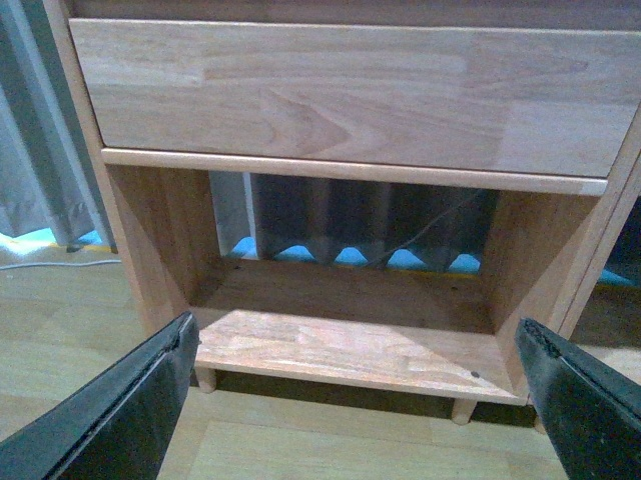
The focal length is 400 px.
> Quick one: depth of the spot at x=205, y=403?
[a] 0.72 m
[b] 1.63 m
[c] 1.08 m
a
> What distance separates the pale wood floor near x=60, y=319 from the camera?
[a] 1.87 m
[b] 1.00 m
b
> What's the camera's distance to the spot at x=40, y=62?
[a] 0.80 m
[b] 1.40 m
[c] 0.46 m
a
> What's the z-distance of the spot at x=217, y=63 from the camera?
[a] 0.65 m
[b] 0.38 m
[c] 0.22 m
b
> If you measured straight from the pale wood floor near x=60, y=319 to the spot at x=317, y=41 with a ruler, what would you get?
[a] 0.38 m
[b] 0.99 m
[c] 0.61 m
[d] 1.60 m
b
